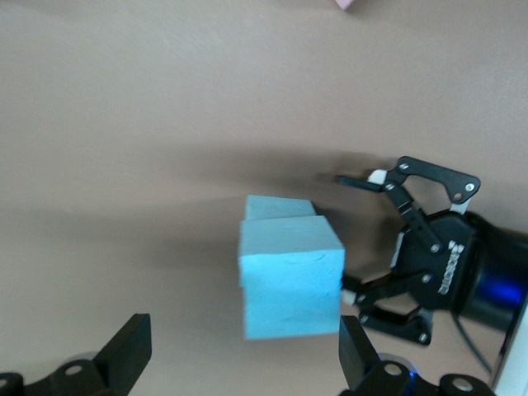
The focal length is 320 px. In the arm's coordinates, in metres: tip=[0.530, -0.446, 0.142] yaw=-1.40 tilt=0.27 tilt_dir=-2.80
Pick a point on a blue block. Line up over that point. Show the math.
Blue block: at (261, 206)
Spot straight below the gripper: (247, 284)
Gap right in the picture ≈ 0.012 m
Gap up in the picture ≈ 0.016 m
Picture right, in the arm's axes = (cos(yaw), sin(yaw)) = (cos(-1.40), sin(-1.40)) = (0.170, -0.985)
Picture up, in the arm's axes = (-sin(yaw), cos(yaw)) = (0.985, 0.170)
Move = gap right × picture right + gap up × picture up = 0.012 × (0.170, -0.985) + 0.016 × (0.985, 0.170) = (0.018, -0.009) m
New position = tip + move = (0.530, -0.446) + (0.018, -0.009) = (0.548, -0.455) m
Distance to move = √(0.018² + (-0.009)²) = 0.02012 m
Lined up before the move (within 0.02 m)? 0.02012 ≥ 0.02, so no
